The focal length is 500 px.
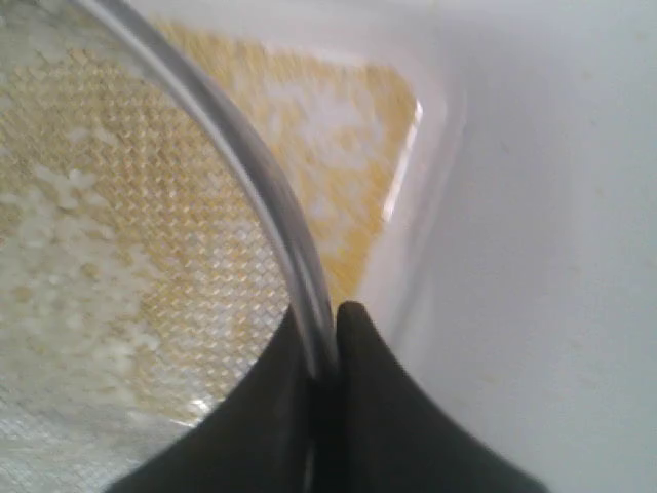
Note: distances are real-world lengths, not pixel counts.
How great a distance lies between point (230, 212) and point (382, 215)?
60 millimetres

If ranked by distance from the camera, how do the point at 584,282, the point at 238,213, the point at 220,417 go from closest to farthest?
the point at 220,417, the point at 238,213, the point at 584,282

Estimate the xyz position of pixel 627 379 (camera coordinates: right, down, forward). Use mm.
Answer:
(98, 51, 167)

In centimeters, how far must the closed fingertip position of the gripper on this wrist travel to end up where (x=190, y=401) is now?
5.2

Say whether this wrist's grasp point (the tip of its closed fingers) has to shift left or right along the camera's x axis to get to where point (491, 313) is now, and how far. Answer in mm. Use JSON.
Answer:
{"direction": "right", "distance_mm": 57}

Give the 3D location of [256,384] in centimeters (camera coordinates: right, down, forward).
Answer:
(-1.2, 2.7, 8.6)

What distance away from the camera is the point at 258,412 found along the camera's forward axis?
0.077 meters

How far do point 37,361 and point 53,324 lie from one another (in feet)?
0.042

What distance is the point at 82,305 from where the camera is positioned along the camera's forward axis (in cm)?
15.0

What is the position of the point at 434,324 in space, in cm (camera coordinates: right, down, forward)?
(3.8, 3.6, 18.0)

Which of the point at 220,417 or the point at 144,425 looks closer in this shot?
the point at 220,417

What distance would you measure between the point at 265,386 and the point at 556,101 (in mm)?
130

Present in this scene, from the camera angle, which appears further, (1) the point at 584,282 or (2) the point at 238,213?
(1) the point at 584,282

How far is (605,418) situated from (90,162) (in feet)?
0.596

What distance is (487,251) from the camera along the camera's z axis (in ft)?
0.565

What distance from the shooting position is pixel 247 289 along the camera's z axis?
0.460 feet

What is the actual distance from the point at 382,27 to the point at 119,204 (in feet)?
0.326

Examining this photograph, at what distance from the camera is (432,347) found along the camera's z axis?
182 millimetres

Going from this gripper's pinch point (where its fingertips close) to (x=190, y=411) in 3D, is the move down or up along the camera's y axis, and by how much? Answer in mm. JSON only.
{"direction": "down", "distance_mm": 22}

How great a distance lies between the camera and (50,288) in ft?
0.492

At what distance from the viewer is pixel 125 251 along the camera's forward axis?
0.481ft

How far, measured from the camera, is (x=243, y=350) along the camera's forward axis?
5.60 inches

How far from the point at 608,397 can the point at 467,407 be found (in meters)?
0.046

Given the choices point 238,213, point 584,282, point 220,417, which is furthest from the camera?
point 584,282

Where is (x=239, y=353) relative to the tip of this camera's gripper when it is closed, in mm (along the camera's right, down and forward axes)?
(-24, 5, 23)

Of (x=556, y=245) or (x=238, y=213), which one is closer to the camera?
(x=238, y=213)

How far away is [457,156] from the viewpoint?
0.170m
